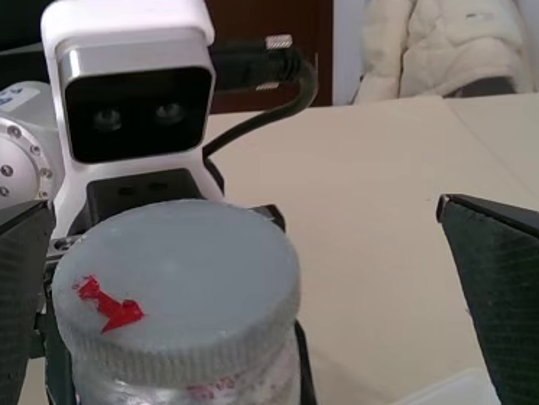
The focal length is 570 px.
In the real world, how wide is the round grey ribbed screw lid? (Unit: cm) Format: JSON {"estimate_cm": 4}
